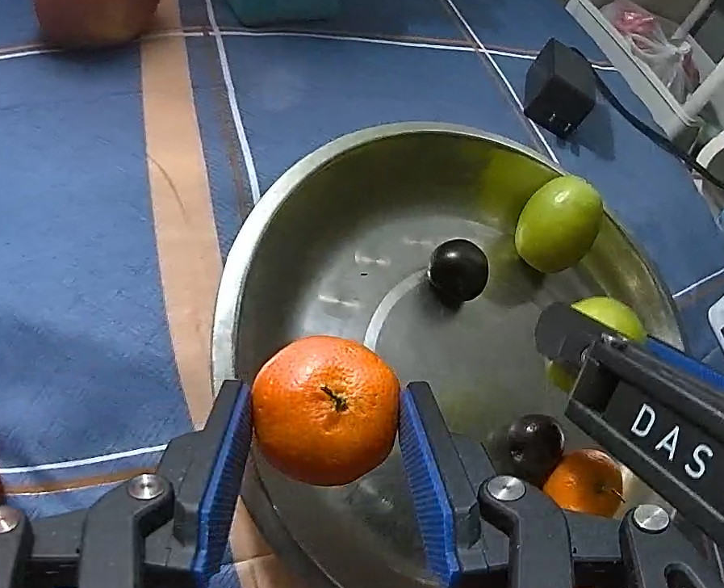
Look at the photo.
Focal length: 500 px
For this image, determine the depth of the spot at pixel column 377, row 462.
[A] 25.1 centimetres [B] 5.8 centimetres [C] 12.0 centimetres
C
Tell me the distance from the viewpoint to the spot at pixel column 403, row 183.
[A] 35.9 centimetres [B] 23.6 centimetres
B
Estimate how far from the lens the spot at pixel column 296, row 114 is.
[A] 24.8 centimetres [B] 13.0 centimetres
A
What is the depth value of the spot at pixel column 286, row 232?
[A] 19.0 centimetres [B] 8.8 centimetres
A
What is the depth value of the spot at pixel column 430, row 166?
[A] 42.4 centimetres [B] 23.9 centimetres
B
